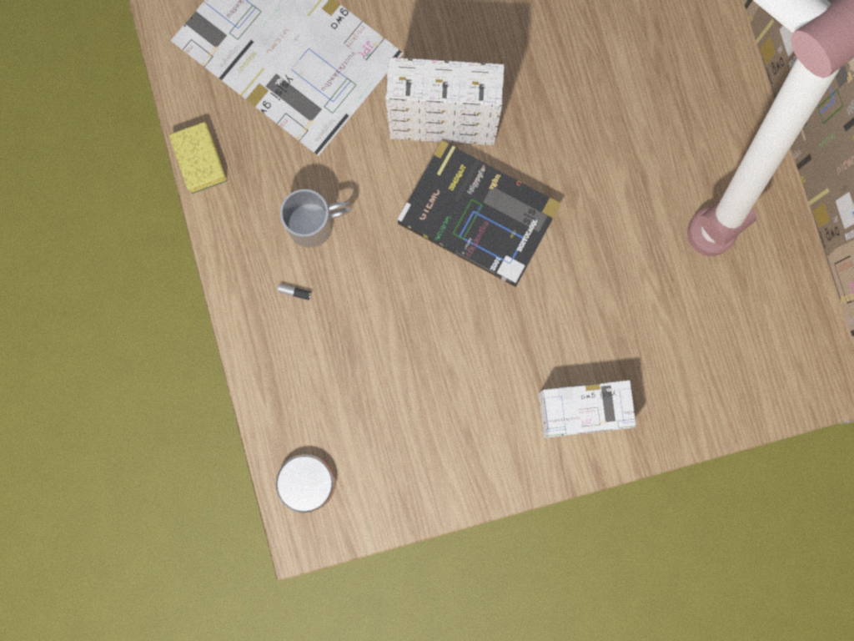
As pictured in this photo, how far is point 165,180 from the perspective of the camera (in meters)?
2.556

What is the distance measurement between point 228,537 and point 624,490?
83.2 cm

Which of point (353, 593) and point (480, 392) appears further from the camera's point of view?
point (353, 593)

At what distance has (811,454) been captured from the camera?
2.479 metres

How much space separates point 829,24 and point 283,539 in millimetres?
1059

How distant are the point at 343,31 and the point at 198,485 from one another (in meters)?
1.074

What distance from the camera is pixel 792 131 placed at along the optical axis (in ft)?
4.301

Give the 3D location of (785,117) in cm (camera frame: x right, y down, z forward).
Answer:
(38.8, -22.0, 128.0)

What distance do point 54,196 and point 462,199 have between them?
3.803 ft

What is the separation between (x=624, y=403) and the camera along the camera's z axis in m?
1.691

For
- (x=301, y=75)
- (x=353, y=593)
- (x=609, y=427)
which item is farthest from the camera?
(x=353, y=593)

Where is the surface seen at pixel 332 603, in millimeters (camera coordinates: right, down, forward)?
(-196, 585, 2444)

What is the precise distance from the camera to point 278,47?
6.040 ft

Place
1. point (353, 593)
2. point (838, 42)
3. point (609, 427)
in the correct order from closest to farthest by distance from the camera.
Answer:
point (838, 42), point (609, 427), point (353, 593)

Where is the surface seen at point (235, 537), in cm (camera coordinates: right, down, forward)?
(-39.9, 45.1, 246.1)

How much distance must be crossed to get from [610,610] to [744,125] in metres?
1.097

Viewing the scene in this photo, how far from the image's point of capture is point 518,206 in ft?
5.830

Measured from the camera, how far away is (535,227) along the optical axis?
1773 mm

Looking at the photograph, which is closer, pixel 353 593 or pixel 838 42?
pixel 838 42

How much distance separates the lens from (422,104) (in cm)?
164.0

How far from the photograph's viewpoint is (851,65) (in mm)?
1543

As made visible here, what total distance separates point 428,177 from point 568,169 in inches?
8.61
